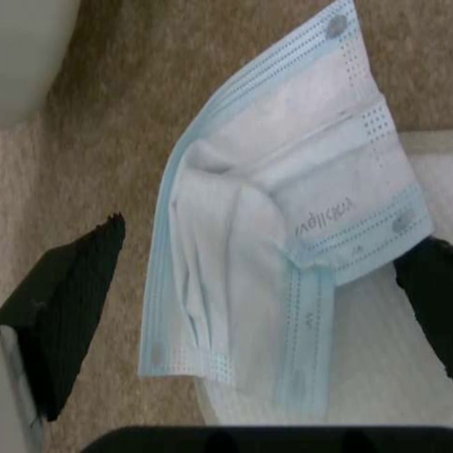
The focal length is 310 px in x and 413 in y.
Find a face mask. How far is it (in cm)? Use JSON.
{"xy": [290, 194], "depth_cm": 12.2}
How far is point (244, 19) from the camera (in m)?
0.161
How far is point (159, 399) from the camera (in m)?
0.171
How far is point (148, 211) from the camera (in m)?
0.183
